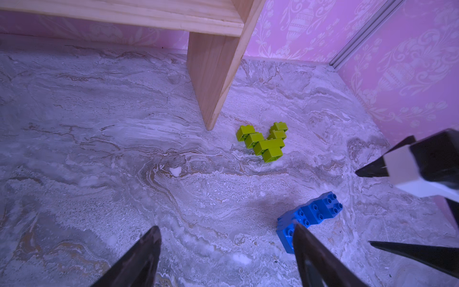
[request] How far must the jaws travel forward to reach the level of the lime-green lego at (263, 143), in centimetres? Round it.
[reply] 25
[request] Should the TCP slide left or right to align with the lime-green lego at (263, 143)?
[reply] right
